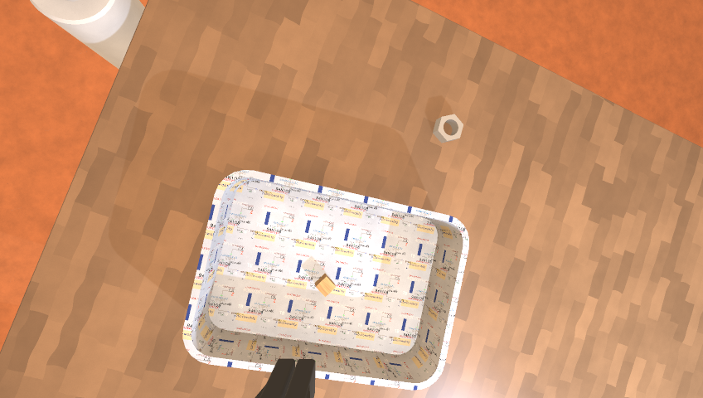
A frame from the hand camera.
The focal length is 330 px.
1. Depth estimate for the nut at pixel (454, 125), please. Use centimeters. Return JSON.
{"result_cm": 43.6}
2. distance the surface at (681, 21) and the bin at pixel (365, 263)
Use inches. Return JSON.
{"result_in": 79.6}
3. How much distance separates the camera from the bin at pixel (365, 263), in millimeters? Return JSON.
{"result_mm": 422}
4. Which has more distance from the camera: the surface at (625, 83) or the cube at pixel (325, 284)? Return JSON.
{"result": "surface at (625, 83)"}
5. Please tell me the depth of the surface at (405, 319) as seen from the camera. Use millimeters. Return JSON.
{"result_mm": 432}
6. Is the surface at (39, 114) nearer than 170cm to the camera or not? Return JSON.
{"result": true}
